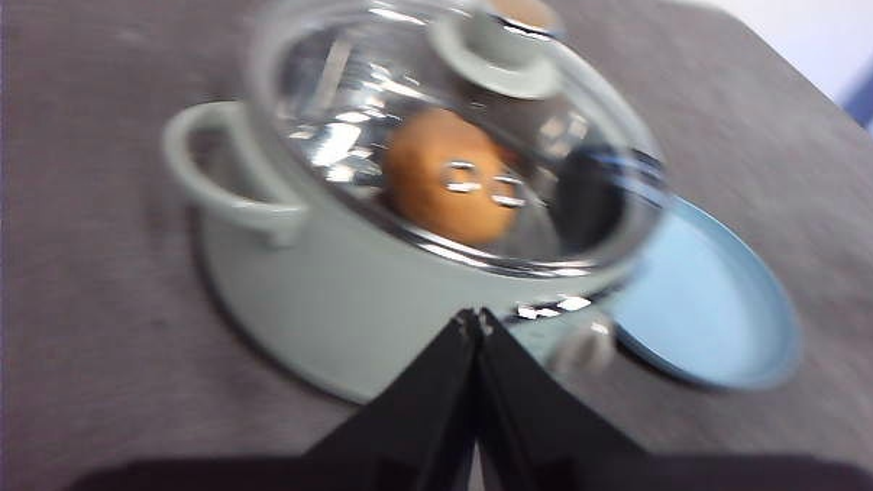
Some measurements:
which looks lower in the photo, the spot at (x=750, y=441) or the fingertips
the spot at (x=750, y=441)
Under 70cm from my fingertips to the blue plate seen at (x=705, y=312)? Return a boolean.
true
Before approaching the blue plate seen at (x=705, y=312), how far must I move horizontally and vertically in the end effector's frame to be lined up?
right 18.3cm and down 19.5cm
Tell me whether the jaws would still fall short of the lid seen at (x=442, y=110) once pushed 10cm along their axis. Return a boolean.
true
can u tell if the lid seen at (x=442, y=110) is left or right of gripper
left
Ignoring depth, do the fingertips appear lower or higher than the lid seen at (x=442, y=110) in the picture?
lower
